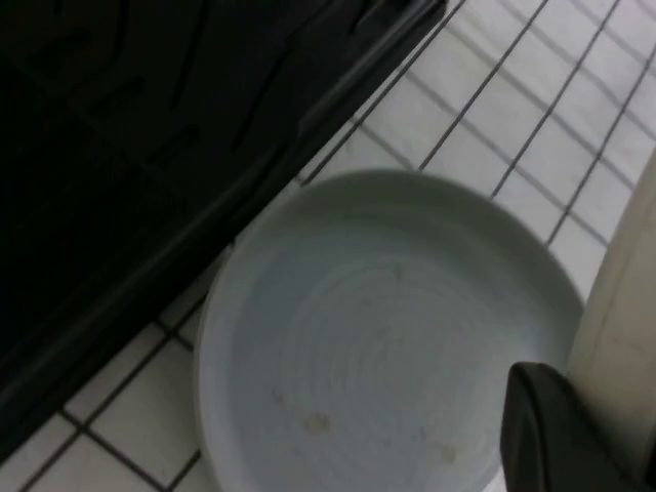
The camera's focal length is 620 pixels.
depth reading for the spot at pixel (402,223): 32.9 centimetres
depth reading for the pale grey plate at (379,339): 30.6 centimetres
depth reading for the spot at pixel (174,426): 26.0 centimetres
depth reading for the spot at pixel (352,477): 27.7 centimetres
